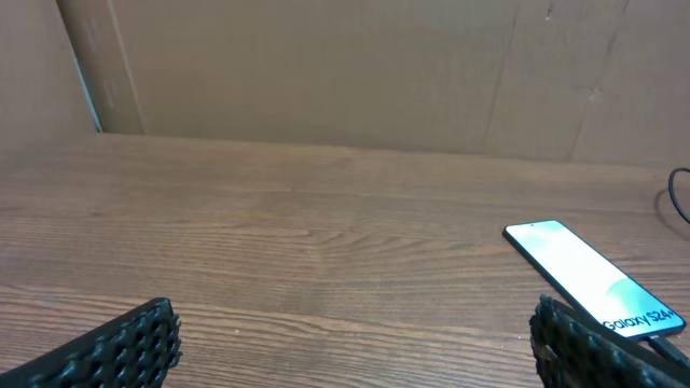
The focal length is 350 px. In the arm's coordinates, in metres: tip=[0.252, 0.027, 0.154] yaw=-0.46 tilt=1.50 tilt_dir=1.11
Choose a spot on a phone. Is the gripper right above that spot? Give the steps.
Phone: at (599, 290)
Spot straight below the gripper: below the picture
Gap right in the picture ≈ 0.243 m
Gap up in the picture ≈ 0.168 m
Picture right, in the arm's axes = (cos(yaw), sin(yaw)) = (cos(-0.46), sin(-0.46)) = (0.896, -0.444)
Picture up, in the arm's axes = (-sin(yaw), cos(yaw)) = (0.444, 0.896)
Move = gap right × picture right + gap up × picture up = 0.243 × (0.896, -0.444) + 0.168 × (0.444, 0.896) = (0.292, 0.043) m
Target = tip + move = (0.252, 0.027) + (0.292, 0.043) = (0.544, 0.070) m
Distance to move = √(0.292² + 0.043²) = 0.295 m
Lined up (within 0.02 m)? 0.295 ≥ 0.02, so no
